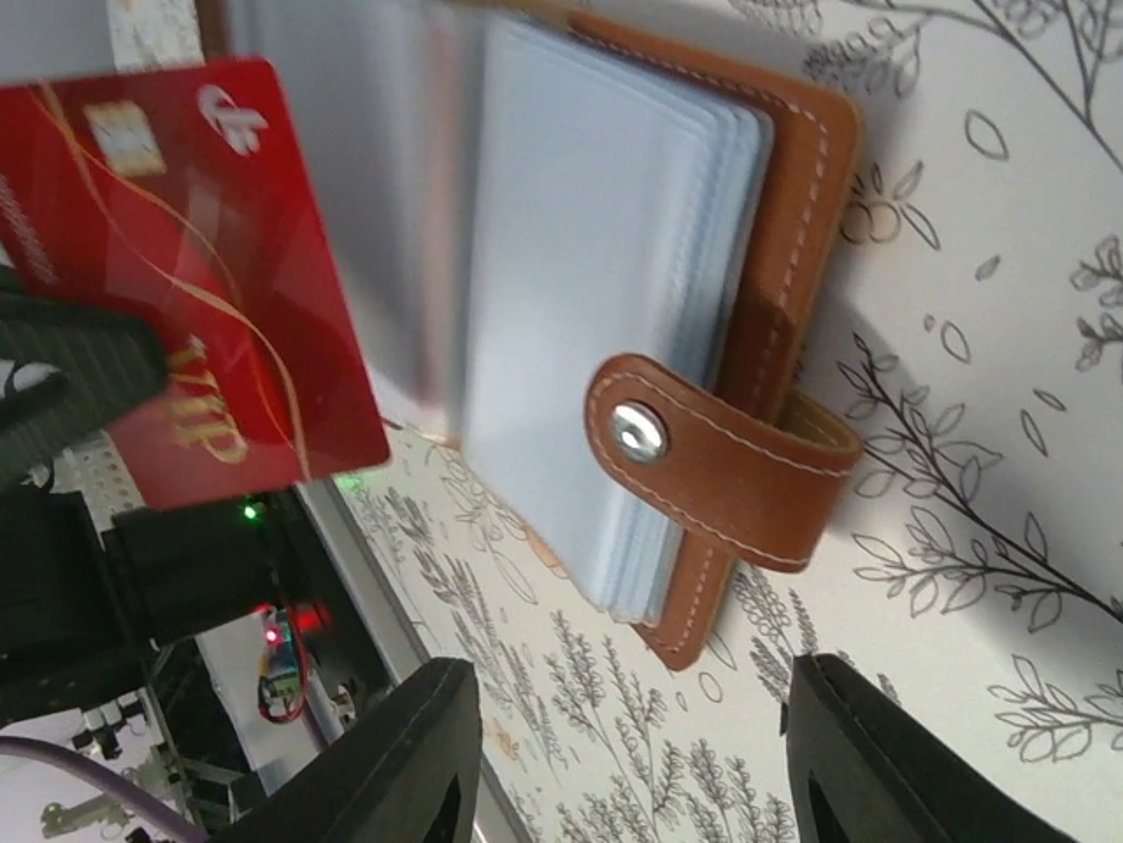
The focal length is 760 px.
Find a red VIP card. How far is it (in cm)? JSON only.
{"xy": [130, 171], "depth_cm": 12.9}
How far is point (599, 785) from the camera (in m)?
0.197
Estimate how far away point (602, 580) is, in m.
0.146
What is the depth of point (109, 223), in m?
0.132
